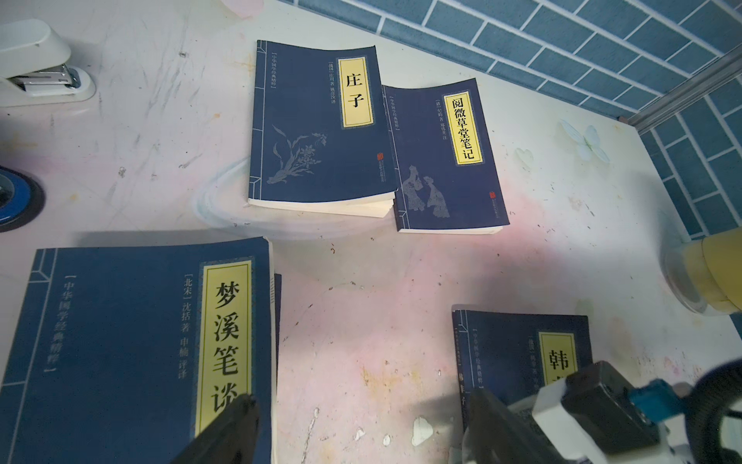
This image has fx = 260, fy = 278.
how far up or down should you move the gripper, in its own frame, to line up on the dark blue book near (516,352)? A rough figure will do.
It's 11 cm down.
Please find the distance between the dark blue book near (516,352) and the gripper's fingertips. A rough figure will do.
Something like 23 cm.
